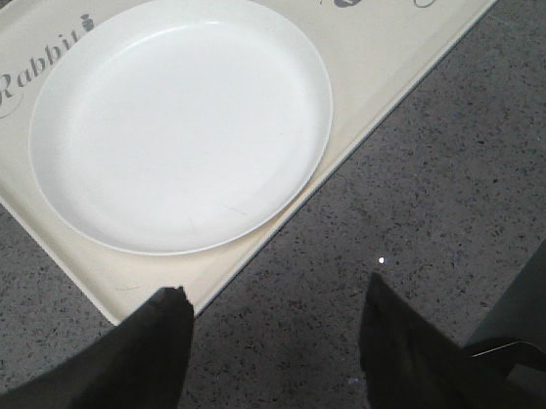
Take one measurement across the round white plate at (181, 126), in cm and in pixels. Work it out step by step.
Real size ≈ 18.1 cm
Opposite edges: (31, 127), (329, 127)
Size in the image = 329 - 31 = 298 px
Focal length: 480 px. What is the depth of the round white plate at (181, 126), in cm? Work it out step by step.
Distance from the camera = focal length × real size / size in the image = 480 × 18.1 / 298 = 29.2 cm
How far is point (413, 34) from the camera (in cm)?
32.0
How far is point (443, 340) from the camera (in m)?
0.09
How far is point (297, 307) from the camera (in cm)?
25.7
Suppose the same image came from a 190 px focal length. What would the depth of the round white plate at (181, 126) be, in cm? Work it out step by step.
Distance from the camera = focal length × real size / size in the image = 190 × 18.1 / 298 = 11.5 cm
